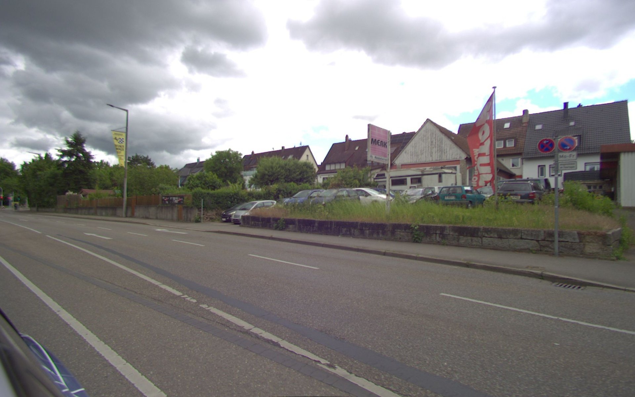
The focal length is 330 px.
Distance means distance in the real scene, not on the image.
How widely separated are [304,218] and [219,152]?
53064mm

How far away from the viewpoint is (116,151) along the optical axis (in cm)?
3452

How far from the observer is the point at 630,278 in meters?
6.39

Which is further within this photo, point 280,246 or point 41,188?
point 41,188

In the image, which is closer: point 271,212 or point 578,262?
point 578,262

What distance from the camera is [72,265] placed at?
812cm

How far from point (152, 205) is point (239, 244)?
22.3 metres

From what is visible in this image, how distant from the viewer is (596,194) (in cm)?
1383

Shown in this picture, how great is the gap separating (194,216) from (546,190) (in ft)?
72.8

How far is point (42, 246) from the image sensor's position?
12.2 meters

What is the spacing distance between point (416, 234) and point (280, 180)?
24.2 metres

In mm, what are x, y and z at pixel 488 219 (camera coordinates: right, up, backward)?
(5840, -701, -10951)

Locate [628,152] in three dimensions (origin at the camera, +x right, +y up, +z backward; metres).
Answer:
(20.67, 2.87, -21.59)

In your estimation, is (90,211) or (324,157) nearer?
(90,211)

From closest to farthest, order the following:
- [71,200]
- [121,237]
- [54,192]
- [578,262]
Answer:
[578,262] → [121,237] → [71,200] → [54,192]

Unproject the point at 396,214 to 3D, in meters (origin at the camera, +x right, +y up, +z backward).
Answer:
(3.34, -0.68, -13.09)

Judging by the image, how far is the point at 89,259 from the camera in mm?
8983

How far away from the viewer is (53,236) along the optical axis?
16557 millimetres

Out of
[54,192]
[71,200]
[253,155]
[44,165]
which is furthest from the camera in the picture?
[253,155]

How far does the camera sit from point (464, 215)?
37.7ft

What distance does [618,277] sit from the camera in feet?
21.5

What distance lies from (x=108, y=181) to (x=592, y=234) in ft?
228

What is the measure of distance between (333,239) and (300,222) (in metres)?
3.80
